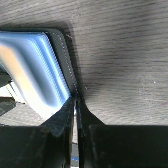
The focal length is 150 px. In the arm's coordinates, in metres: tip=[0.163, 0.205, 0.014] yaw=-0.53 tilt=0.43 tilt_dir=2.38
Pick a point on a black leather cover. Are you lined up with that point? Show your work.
Black leather cover: pixel (60, 52)
Spot straight below the gripper: (76, 98)
Error right in the image ≈ -0.010 m
Error up in the image ≈ 0.056 m
Image right, in the arm's axes = (cos(yaw), sin(yaw)) = (cos(-0.53), sin(-0.53)) = (0.863, -0.506)
Image up, in the arm's axes = (-sin(yaw), cos(yaw)) = (0.506, 0.863)
Move = error right × image right + error up × image up = -0.010 × (0.863, -0.506) + 0.056 × (0.506, 0.863) = (0.020, 0.053) m
Goal = tip + move = (0.163, 0.205) + (0.020, 0.053) = (0.183, 0.258) m
Distance to move = √(0.020² + 0.053²) = 0.057 m
Lined up (within 0.02 m)? 0.057 ≥ 0.02, so no
